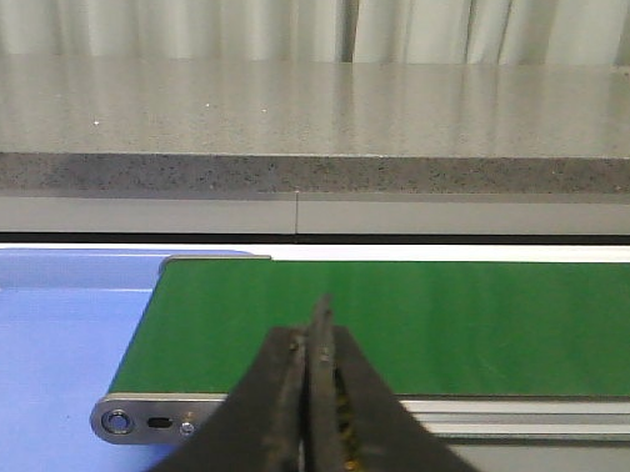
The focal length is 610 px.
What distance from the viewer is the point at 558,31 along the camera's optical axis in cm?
113.9

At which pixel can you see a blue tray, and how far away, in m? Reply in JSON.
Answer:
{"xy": [10, 377], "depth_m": 0.411}

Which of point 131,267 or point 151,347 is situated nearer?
point 151,347

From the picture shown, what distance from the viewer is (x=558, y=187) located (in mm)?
611

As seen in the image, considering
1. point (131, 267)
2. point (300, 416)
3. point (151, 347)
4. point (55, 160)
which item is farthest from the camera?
point (55, 160)

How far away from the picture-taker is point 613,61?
1167 mm

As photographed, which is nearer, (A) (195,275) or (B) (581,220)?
(A) (195,275)

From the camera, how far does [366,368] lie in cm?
9.9

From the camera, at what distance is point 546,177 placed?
605 millimetres

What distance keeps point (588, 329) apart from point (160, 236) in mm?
415

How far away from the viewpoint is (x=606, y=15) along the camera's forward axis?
1132mm

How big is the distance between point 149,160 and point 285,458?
0.539 meters

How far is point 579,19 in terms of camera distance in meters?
1.132

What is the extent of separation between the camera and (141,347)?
338 mm

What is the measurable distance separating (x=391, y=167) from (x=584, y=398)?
32.6cm

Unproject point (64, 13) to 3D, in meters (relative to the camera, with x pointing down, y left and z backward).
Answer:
(-0.393, 0.441, -1.078)

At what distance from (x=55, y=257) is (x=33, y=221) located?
11.8 centimetres

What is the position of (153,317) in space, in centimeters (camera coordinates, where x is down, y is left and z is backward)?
(4.9, 9.7, -36.6)
